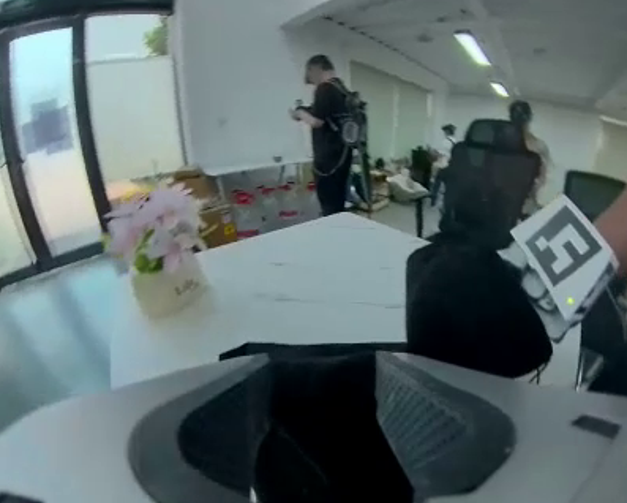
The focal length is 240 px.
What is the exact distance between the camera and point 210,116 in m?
2.144

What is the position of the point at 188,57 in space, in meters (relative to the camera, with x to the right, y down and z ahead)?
(-1.249, -1.873, 1.778)

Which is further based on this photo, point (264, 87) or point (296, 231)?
point (264, 87)

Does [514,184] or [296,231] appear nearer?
[296,231]

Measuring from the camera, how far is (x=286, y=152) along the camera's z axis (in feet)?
9.293

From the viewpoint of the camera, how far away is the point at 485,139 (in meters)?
1.046

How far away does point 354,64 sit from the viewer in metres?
3.092

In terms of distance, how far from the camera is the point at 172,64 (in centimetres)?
186.5

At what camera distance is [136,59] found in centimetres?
164.2

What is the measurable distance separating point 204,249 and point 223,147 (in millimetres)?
2389

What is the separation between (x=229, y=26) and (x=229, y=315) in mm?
2958

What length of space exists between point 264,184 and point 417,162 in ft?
12.362

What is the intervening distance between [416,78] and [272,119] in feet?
11.248

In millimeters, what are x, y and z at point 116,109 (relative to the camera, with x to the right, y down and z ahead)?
(-1947, -1341, 1726)

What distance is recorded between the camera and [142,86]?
1797 mm

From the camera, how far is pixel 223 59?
6.455 feet

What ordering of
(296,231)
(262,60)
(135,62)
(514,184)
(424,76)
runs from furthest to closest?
(424,76) > (262,60) > (135,62) > (514,184) > (296,231)
